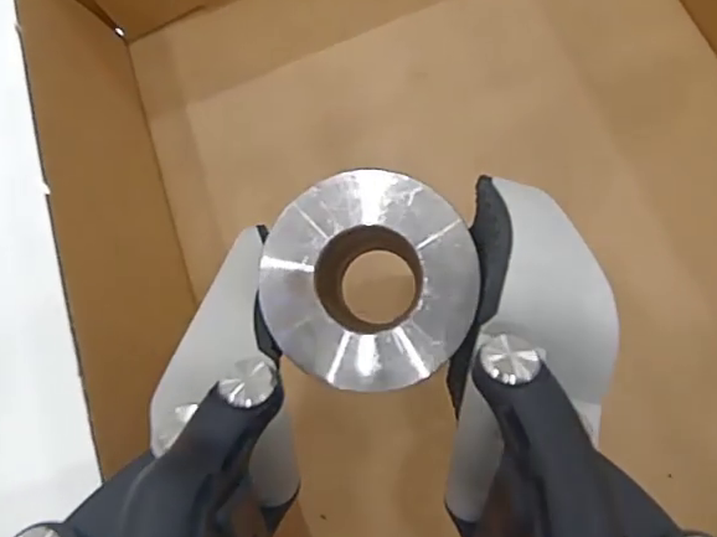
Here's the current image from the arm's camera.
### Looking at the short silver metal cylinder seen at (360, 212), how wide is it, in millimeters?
It measures about 39 mm.

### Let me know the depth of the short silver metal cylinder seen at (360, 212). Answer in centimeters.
11 cm, roughly.

